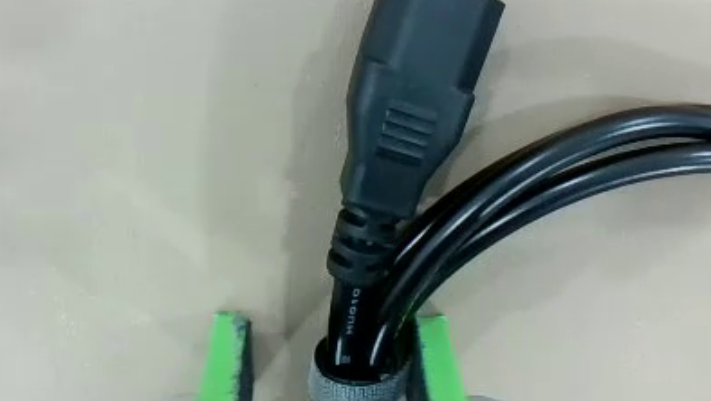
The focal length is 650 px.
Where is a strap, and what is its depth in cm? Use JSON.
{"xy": [354, 391], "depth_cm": 13.6}
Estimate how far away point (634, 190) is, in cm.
13.7
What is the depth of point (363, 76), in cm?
11.3
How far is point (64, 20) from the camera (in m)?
0.125
